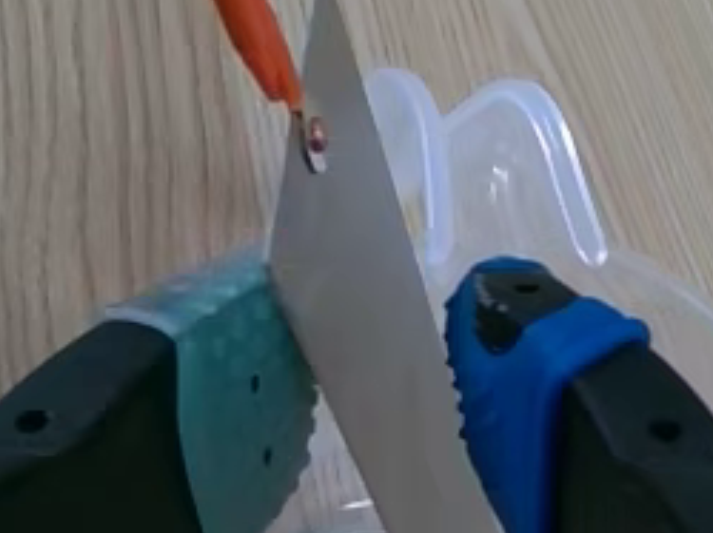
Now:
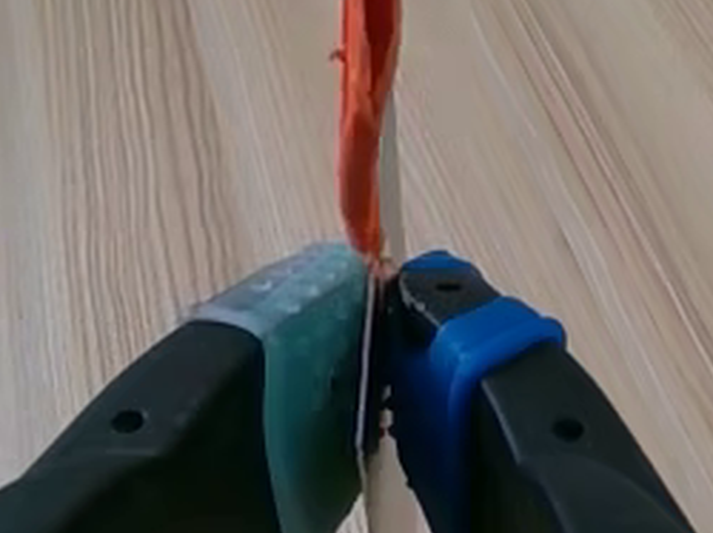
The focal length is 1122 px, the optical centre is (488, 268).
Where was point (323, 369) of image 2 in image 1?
on the gripper
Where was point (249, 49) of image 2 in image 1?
out of view
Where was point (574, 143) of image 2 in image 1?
out of view
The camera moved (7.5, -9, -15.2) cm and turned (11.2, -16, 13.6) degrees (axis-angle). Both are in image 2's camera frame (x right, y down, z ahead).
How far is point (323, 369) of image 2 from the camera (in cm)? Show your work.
Same point in image 1: it moves with the camera, so can't triangulate
Depth ≈ 11.0 cm
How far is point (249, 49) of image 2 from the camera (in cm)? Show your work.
Same point in image 1: out of view, so can't triangulate
Depth ≈ 60.3 cm
